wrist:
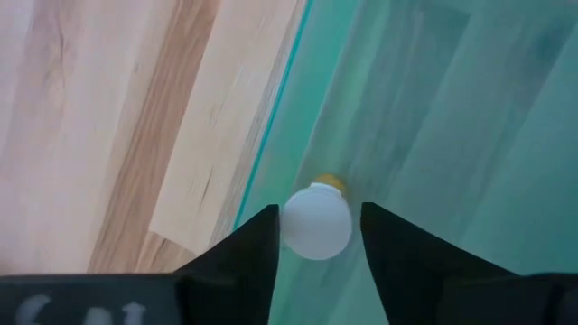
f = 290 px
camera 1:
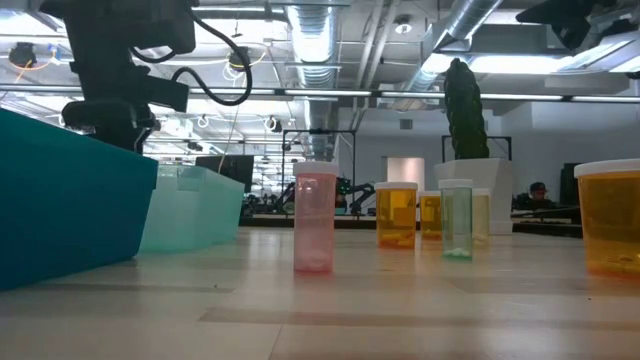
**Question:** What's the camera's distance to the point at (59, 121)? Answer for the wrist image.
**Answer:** Depth: 21.2 centimetres.

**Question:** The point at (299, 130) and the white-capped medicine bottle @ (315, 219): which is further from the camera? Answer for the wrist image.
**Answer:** Probably the point at (299, 130).

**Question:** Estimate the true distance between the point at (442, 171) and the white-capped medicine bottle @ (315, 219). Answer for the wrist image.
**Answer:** Roughly 8.7 centimetres.

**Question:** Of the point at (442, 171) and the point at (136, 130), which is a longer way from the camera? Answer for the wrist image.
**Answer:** The point at (136, 130) is the farther one.

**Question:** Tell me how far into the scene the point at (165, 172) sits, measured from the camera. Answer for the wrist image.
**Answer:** I'd estimate 19.7 centimetres.

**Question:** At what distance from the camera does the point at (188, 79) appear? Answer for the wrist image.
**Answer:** Somewhere near 18.6 centimetres.

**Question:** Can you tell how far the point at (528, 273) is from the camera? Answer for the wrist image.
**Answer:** 15.5 centimetres or so.

